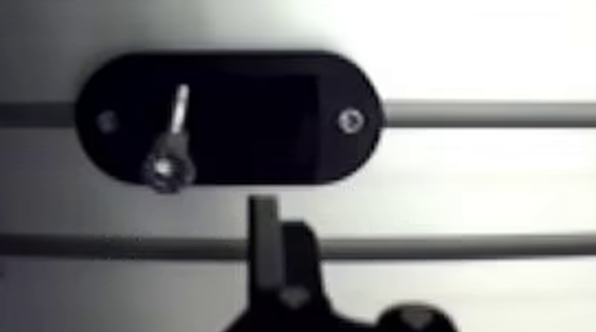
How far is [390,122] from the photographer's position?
11.74 inches

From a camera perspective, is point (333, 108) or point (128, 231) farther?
point (128, 231)

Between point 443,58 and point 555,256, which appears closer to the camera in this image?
point 443,58

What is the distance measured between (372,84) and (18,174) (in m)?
0.130

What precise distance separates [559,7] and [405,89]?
0.062 metres

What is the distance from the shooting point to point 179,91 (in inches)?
10.72

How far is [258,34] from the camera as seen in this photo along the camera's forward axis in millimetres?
283

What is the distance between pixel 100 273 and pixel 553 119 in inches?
6.93

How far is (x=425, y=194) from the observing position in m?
0.299

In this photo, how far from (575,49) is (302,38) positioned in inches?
3.83

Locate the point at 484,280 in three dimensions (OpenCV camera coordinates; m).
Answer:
(0.070, 0.043, 0.309)

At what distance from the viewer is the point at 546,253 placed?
312 millimetres

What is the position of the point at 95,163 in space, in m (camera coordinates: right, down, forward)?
(-0.072, -0.001, 0.294)

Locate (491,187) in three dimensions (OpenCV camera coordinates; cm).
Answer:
(7.0, 0.8, 30.0)

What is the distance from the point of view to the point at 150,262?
0.304m

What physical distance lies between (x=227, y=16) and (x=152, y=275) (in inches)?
3.87

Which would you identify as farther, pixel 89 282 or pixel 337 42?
pixel 89 282

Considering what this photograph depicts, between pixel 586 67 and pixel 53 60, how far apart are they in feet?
0.617

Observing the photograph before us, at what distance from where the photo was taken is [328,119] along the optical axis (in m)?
0.279

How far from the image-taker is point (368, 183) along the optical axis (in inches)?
11.71

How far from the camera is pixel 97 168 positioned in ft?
0.966
